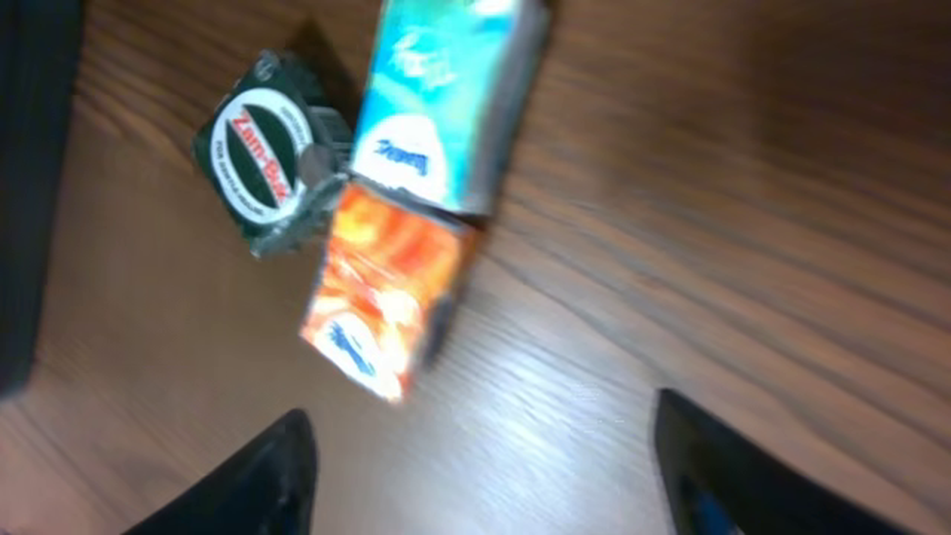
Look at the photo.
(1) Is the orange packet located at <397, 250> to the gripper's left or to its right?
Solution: Left
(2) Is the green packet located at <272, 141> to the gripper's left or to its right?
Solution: Left
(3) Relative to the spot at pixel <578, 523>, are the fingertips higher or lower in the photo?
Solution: Higher
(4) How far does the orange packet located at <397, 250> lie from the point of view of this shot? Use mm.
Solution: 174mm
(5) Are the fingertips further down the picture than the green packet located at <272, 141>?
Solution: Yes
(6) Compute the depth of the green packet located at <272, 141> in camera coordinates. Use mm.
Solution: 199mm
